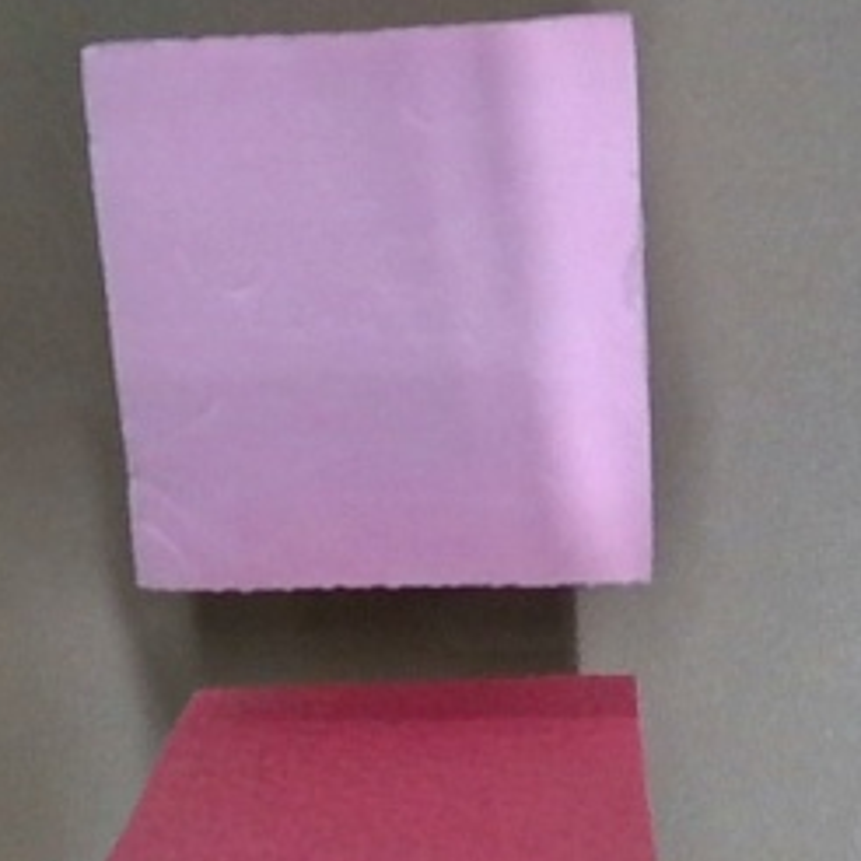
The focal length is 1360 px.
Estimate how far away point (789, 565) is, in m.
0.207
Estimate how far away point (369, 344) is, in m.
0.149
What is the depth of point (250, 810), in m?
0.146
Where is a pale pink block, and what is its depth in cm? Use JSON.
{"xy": [379, 274], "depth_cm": 14.7}
